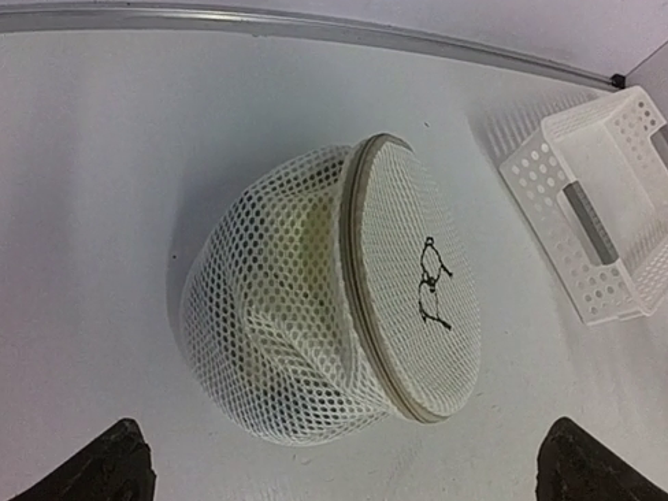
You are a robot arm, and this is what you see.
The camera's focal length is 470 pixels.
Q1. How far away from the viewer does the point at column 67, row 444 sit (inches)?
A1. Its depth is about 9.8 in.

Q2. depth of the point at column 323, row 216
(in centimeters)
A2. Close to 21.7 cm.

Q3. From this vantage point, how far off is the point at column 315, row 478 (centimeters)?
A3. About 29.6 cm.

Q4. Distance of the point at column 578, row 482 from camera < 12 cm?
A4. Yes

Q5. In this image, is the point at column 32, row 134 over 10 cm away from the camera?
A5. Yes

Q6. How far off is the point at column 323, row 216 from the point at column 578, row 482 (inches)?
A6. ~6.4 in

